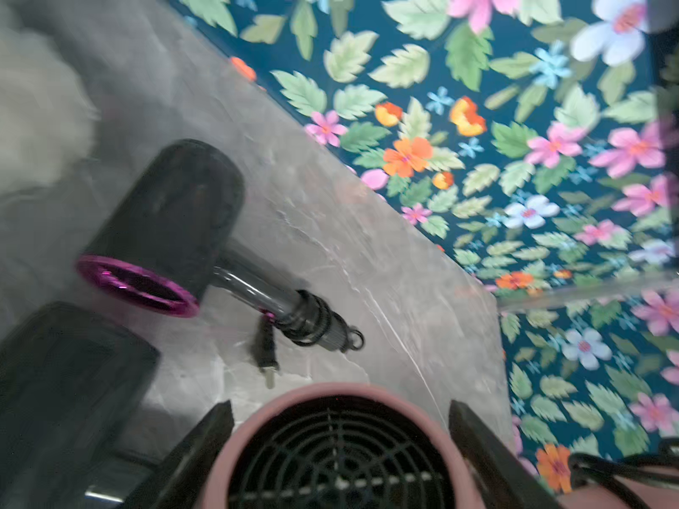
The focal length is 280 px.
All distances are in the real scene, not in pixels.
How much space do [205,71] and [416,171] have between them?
1.072ft

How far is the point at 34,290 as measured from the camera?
18.8 cm

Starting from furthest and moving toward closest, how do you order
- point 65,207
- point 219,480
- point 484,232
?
1. point 484,232
2. point 65,207
3. point 219,480

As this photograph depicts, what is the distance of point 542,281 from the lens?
71.7cm

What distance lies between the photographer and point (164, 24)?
0.31 metres

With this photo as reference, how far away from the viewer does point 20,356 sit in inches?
5.31

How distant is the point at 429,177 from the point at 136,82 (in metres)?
0.41

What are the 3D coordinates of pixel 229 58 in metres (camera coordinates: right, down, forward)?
(-0.136, -0.229, 0.360)

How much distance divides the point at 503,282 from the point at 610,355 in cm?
26.4

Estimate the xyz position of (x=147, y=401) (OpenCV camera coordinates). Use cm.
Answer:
(-14.2, 10.2, 21.3)

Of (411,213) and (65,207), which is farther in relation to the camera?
(411,213)

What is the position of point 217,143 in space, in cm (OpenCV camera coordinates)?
(-13.1, -11.3, 31.3)

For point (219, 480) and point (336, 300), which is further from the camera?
point (336, 300)

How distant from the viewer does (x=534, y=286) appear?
0.74 m

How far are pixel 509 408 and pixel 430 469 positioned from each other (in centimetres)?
79.4

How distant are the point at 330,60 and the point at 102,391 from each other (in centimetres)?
37.5

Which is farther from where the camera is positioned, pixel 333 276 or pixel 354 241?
pixel 354 241

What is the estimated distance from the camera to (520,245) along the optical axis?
0.61m

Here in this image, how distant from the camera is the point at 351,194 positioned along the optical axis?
45.3 centimetres

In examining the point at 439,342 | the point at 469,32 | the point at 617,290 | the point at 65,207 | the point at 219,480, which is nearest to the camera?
the point at 219,480

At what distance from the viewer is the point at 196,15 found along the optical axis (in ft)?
1.09

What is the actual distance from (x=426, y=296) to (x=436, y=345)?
86 mm

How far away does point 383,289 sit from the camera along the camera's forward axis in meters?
0.45
